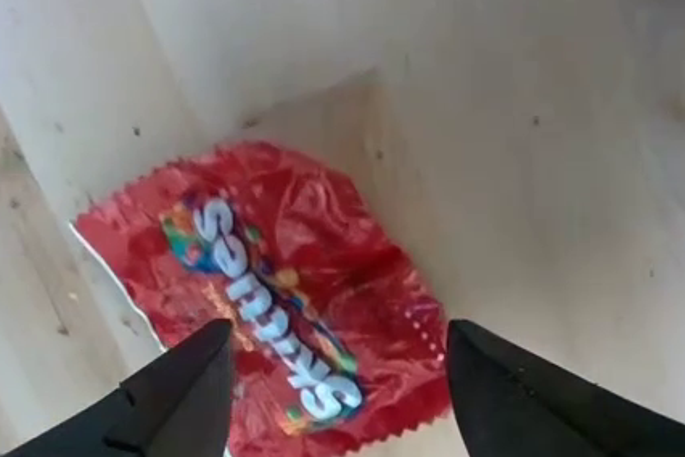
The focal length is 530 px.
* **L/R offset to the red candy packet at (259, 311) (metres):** 0.02 left
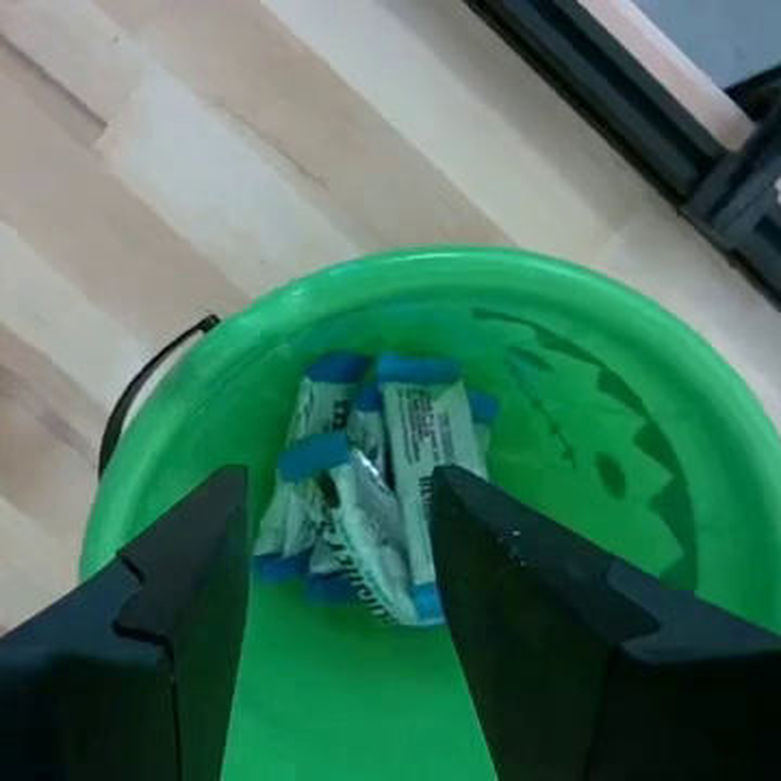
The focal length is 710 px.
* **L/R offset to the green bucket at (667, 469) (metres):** 0.09 right
